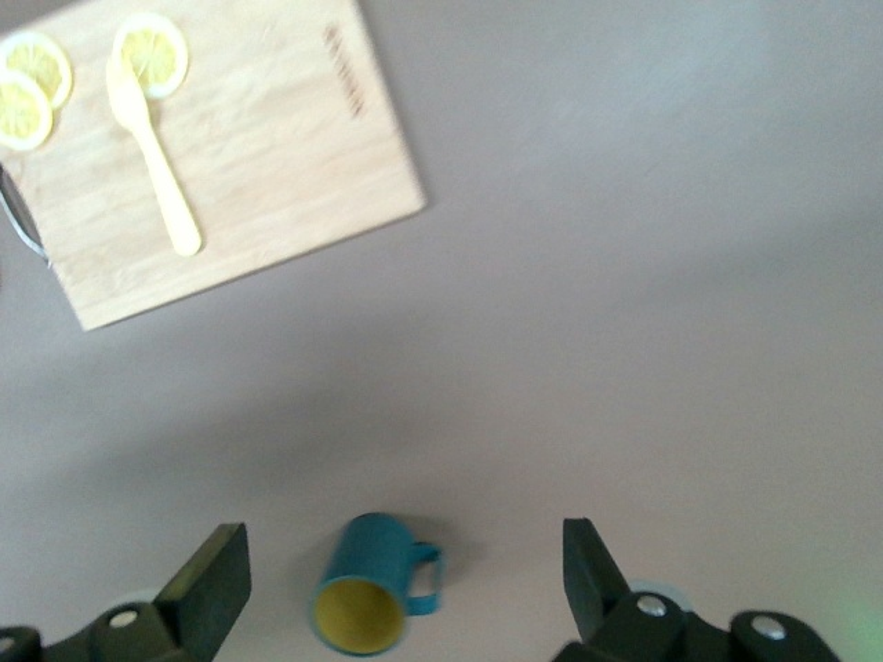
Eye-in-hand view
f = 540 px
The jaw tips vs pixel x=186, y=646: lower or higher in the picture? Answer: higher
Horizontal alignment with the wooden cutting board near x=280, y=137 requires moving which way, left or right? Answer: left
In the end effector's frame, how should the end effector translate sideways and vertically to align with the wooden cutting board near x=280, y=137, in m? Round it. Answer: 0.12m left; 0.18m up
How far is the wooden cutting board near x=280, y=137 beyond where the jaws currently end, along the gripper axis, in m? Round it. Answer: 0.28m
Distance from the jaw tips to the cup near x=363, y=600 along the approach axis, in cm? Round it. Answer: 28cm
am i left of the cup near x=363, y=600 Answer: nope
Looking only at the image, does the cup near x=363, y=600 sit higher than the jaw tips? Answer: nope
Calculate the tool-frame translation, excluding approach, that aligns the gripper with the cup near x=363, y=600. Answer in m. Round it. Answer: 0.06m left; 0.21m down
